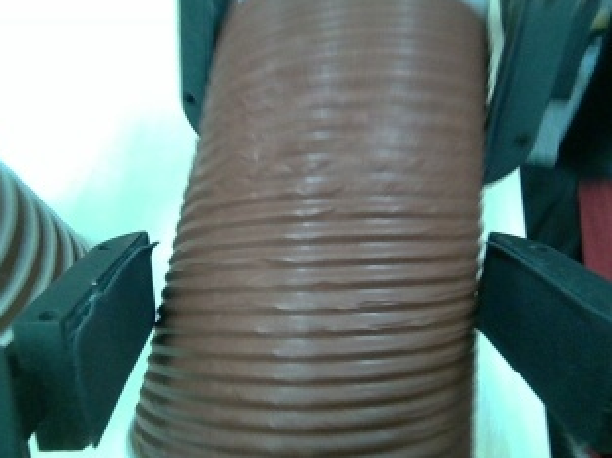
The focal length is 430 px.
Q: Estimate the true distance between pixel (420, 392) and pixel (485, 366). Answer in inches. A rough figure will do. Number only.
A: 5
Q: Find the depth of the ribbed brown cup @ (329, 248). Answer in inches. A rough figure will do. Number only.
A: 3
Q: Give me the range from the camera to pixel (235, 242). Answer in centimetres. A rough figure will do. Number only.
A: 8
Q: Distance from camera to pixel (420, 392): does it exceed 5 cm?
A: yes
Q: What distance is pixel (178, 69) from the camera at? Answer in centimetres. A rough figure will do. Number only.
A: 26
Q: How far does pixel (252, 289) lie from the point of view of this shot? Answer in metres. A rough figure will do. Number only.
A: 0.08
